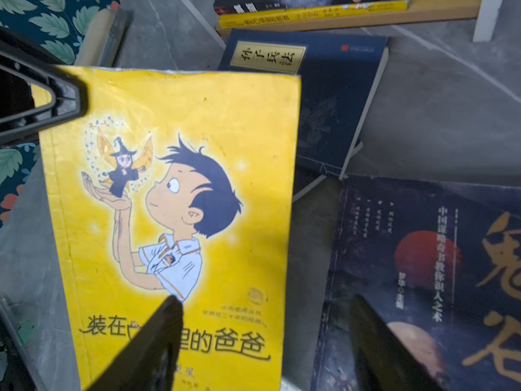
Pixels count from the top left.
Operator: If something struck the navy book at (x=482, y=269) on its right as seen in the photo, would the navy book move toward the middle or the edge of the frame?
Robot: The middle
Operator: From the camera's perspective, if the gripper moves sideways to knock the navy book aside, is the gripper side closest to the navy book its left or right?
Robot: Right
